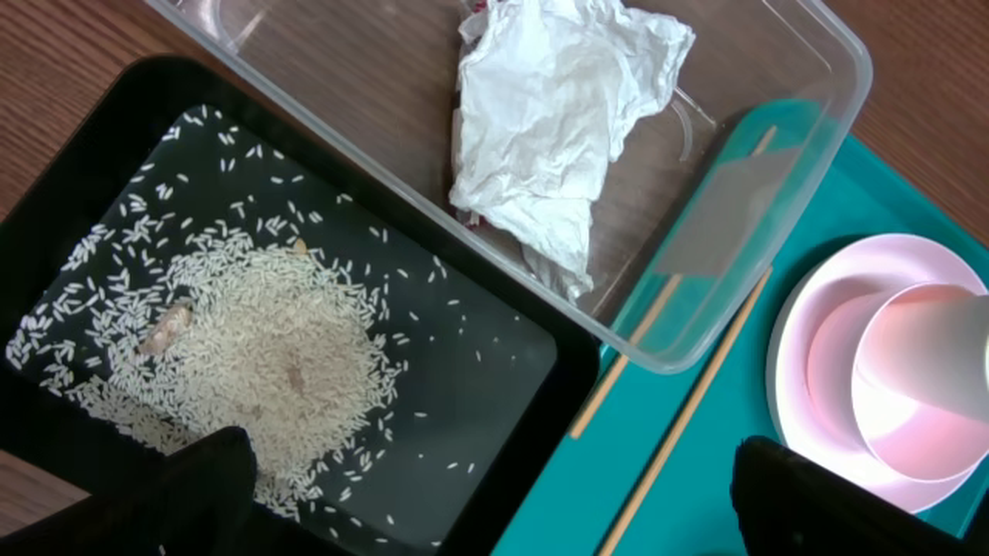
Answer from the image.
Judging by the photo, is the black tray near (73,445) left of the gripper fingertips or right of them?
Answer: Left
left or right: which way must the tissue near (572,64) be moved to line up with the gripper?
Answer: Left
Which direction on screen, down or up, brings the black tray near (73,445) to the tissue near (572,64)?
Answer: Up
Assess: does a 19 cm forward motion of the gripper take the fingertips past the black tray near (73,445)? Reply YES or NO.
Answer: YES
